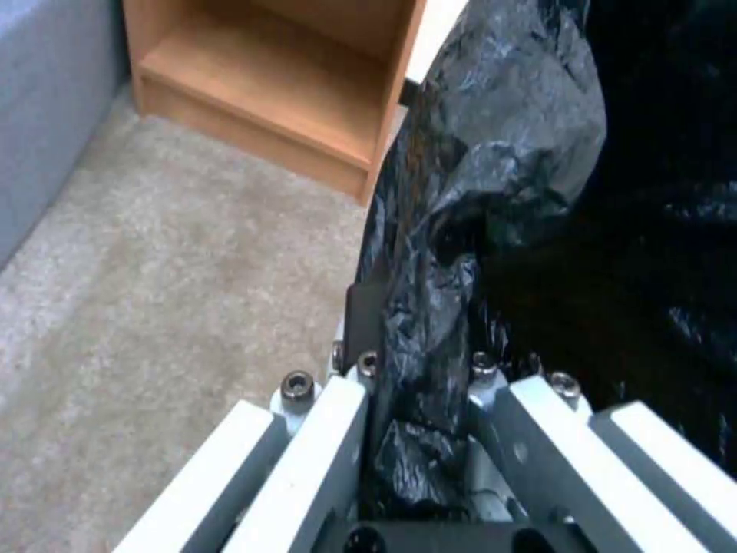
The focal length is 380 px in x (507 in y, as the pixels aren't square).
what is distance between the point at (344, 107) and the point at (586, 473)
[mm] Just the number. 661
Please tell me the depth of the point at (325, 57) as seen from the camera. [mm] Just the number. 743
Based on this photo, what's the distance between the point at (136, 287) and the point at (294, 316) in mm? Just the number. 191
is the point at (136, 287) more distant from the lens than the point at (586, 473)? yes
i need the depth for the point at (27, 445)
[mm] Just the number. 341
